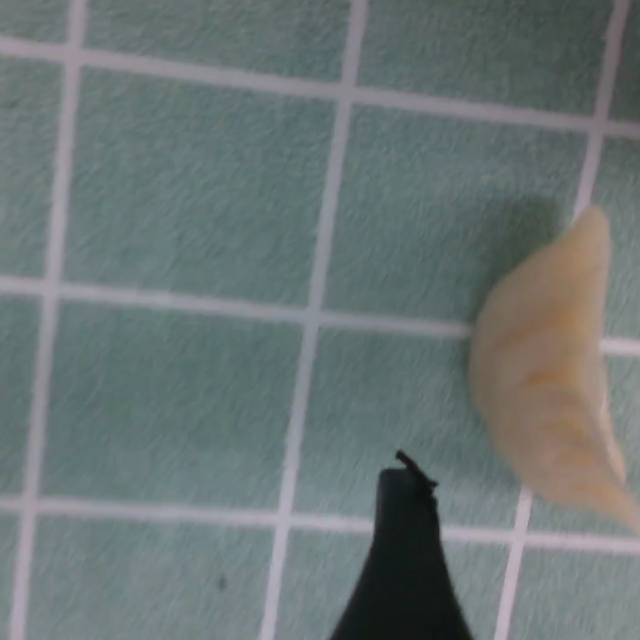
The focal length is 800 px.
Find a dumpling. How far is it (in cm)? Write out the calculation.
Location: (536, 367)
Edge pixels: (471, 393), (605, 374)
Size in pixels = √((605 - 471)² + (393 - 374)²) = 135 px
True size ≈ 2.6 cm
Distance = focal length · true size / size in pixels = 800 · 2.6 / 135 = 15.4 cm
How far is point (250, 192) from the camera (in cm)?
14.6
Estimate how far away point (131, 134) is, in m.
0.142
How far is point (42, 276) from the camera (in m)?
0.144
